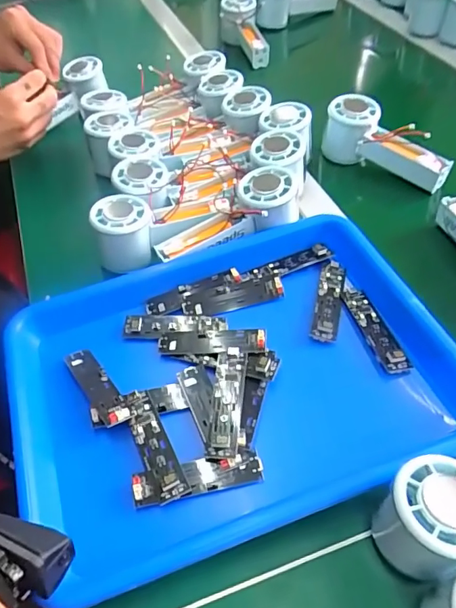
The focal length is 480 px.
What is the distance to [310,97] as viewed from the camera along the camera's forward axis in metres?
1.008

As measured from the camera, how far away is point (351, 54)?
37.15 inches

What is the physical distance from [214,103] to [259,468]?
448 millimetres

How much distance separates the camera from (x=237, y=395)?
1.219 ft

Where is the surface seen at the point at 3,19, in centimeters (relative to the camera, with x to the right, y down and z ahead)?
(-28.3, -35.7, 60.6)

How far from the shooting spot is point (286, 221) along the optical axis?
1.562 ft

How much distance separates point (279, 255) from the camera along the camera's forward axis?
0.469m

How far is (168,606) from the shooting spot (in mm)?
295

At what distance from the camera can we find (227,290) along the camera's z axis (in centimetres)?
44.1

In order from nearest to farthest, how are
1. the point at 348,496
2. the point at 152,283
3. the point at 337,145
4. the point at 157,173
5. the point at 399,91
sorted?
the point at 348,496
the point at 152,283
the point at 157,173
the point at 337,145
the point at 399,91

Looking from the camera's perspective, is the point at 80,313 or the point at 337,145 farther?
the point at 337,145

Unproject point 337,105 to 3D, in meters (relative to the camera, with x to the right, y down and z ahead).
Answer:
(0.124, -0.226, 0.560)

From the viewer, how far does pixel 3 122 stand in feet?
1.823

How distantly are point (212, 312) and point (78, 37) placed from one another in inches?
40.61

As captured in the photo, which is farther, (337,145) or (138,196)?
(337,145)

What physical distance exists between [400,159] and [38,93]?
43.4cm

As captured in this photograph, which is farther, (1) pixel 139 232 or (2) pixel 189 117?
(2) pixel 189 117

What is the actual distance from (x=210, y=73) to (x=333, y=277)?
34.2 cm

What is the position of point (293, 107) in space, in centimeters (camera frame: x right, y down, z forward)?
(7.3, -22.2, 55.3)

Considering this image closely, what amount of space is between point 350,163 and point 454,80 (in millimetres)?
337

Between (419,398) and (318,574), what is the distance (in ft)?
0.509

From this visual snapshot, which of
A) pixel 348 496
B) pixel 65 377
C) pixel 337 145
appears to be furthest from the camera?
pixel 337 145

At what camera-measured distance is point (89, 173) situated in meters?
0.624
